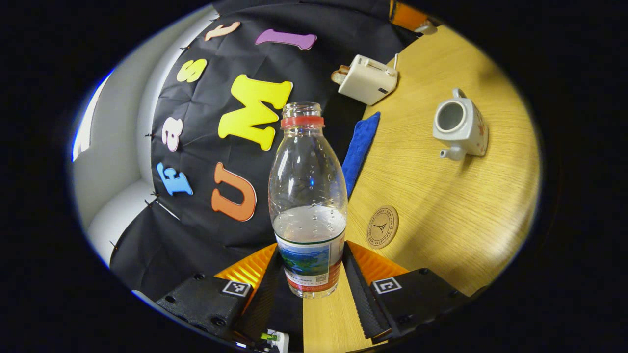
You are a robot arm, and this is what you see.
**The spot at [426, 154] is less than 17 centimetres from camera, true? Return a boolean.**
False

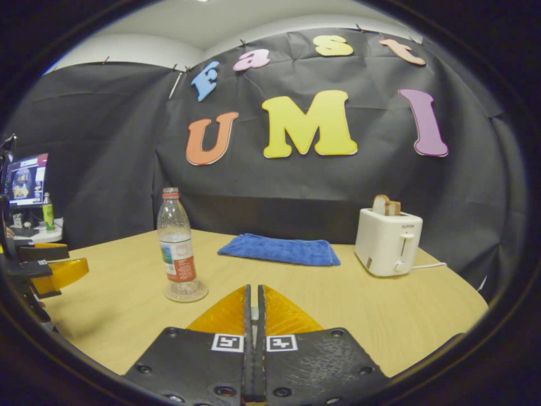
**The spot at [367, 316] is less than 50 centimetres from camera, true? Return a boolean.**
True

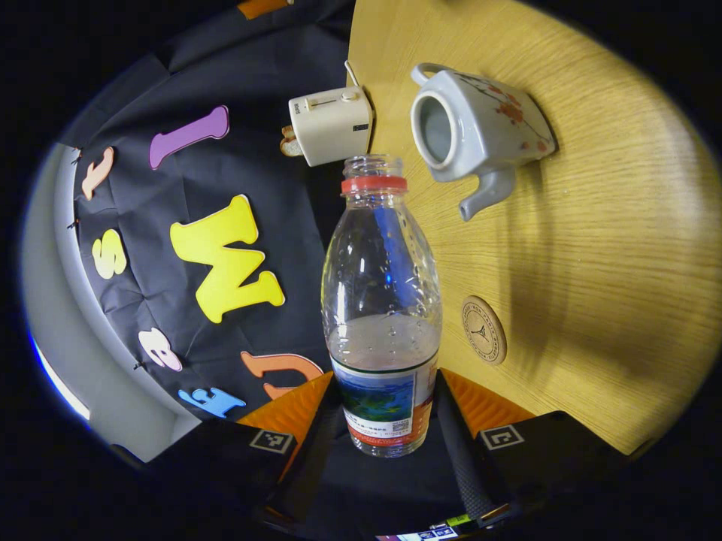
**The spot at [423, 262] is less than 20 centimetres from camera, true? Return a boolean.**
True

